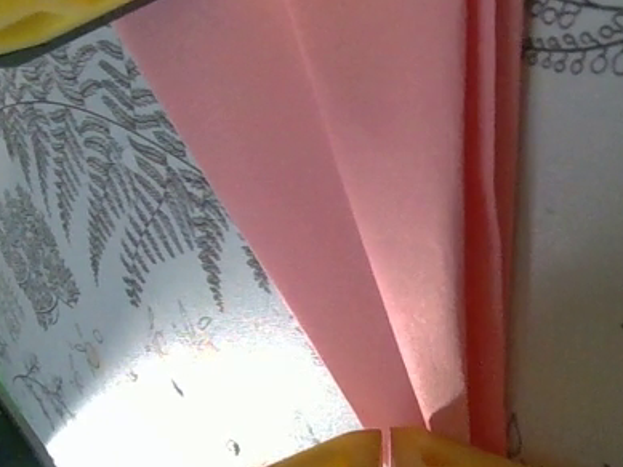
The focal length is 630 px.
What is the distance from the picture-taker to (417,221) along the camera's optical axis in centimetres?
8.1

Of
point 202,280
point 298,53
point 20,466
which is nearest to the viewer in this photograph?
point 298,53

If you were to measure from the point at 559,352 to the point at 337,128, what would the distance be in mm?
42

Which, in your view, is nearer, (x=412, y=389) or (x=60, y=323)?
(x=412, y=389)

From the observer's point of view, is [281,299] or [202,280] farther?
[202,280]

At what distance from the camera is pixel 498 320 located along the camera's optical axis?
0.076 m

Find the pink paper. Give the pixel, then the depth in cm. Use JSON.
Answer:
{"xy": [375, 157], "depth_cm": 8.4}

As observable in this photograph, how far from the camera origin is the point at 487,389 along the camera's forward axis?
0.081 metres

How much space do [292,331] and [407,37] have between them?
60 mm

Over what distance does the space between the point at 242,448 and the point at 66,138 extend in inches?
3.63

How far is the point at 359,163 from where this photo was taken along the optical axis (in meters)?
0.087

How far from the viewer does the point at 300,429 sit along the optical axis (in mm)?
123

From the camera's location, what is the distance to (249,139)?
10.5 cm

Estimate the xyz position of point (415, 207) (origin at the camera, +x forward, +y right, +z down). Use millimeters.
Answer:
(81, 14, -3)

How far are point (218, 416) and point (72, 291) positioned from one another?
3.18 inches

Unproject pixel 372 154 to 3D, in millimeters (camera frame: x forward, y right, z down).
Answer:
(84, 8, -11)

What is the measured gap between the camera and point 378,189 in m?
0.085

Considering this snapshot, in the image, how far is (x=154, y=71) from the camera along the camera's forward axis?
0.119 metres
